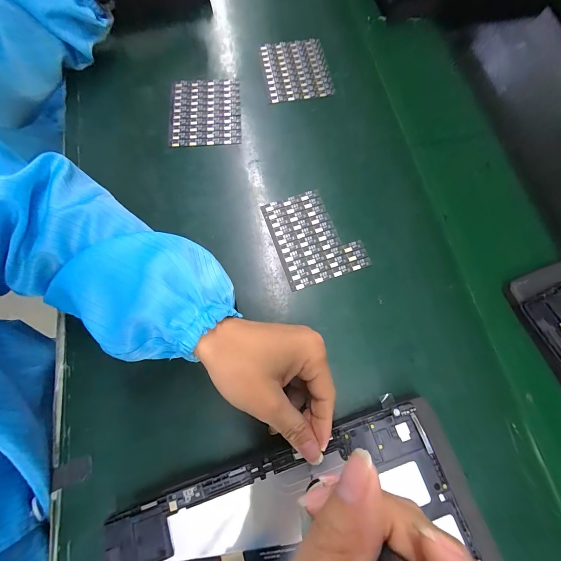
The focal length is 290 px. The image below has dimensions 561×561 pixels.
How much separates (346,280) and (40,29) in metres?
0.428

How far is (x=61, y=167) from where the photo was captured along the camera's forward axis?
235mm

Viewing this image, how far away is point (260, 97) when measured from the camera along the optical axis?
1.177ft

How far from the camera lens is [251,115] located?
13.70 inches

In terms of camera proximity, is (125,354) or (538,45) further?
(538,45)

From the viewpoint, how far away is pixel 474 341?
27.4 centimetres

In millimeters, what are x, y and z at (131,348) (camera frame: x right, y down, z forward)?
(-100, 46, 196)

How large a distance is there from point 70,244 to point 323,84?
0.342 meters

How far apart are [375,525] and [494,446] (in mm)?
212

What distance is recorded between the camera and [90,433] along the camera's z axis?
25.1 centimetres

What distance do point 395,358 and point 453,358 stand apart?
5.4 cm

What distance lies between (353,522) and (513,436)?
9.10 inches

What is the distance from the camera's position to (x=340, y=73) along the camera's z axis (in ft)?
1.254

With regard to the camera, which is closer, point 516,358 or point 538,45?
point 516,358

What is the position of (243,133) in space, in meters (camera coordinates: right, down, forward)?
(-0.043, -0.171, 0.340)

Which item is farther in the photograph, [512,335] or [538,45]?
[538,45]

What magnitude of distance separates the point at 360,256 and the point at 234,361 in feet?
0.557

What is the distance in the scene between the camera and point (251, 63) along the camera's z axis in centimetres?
38.6

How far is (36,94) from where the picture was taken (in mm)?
348

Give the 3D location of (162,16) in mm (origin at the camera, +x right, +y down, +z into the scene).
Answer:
(-162, -363, 401)

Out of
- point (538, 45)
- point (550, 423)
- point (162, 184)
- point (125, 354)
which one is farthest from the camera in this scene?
point (538, 45)

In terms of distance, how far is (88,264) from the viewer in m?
0.207

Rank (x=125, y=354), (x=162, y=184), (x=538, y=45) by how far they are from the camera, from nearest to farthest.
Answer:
1. (x=125, y=354)
2. (x=162, y=184)
3. (x=538, y=45)
